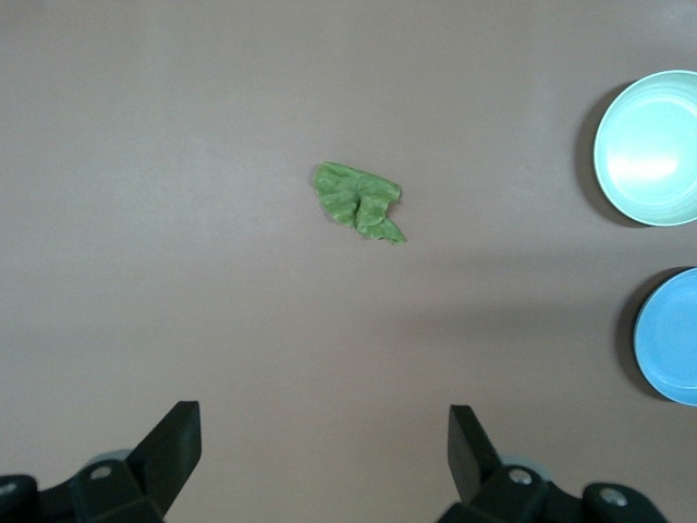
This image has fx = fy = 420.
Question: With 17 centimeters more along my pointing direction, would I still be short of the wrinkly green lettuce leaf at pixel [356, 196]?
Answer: yes

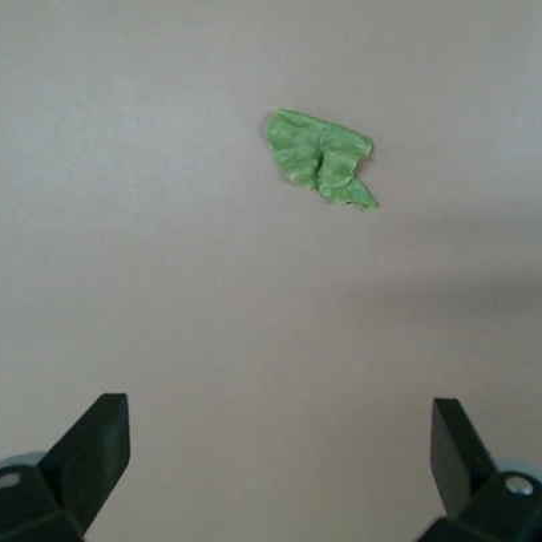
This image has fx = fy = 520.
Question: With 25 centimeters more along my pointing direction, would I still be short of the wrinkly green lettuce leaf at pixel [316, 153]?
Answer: yes

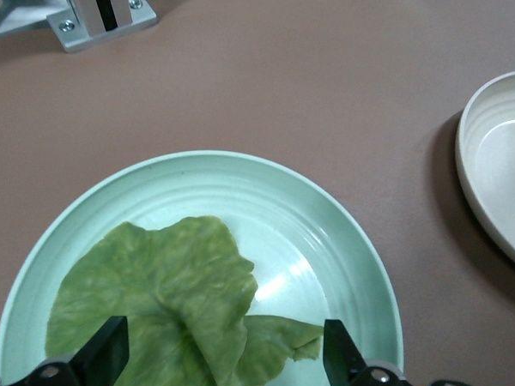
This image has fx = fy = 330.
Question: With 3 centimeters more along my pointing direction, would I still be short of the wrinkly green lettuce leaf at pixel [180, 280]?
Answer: no

